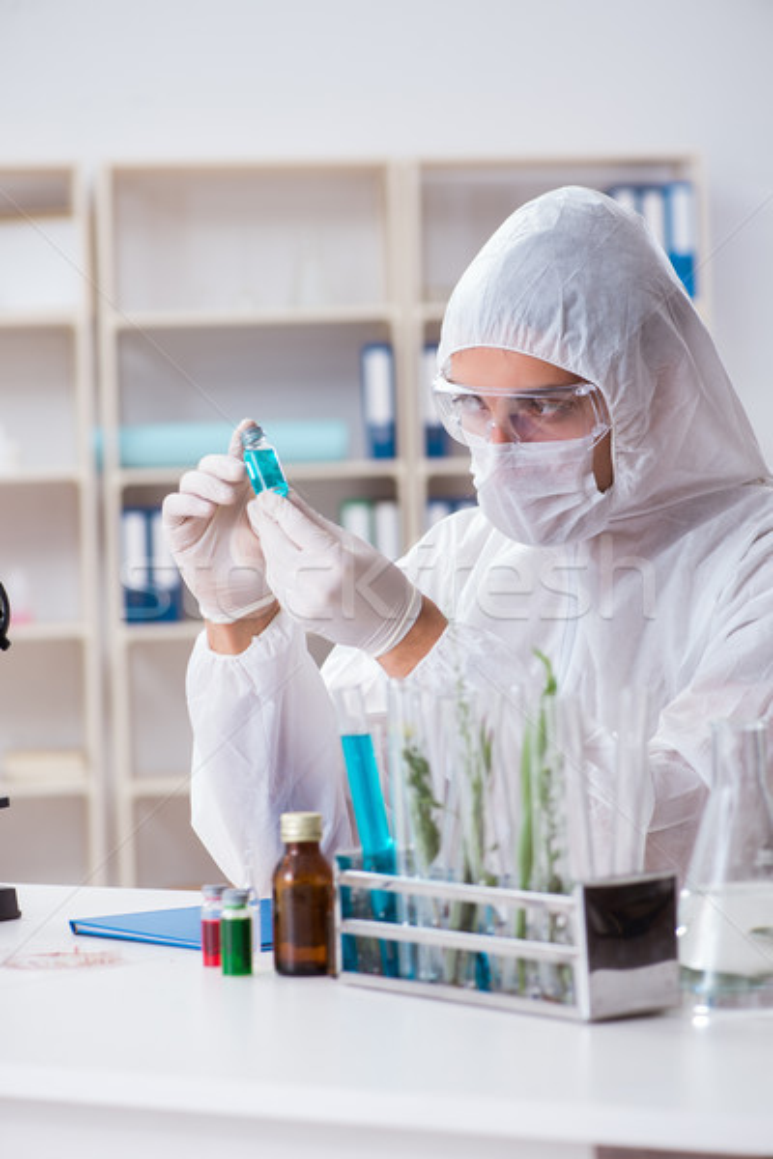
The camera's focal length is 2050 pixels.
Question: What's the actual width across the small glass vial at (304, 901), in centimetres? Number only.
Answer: 3.8

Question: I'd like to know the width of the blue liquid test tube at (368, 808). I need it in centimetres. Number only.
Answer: 1.8

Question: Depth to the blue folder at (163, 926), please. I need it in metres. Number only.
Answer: 1.508

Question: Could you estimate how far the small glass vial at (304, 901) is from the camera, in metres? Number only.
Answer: 1.330

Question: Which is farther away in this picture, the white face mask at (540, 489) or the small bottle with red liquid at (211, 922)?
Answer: white face mask

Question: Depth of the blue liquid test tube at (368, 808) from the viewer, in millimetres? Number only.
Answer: 1329

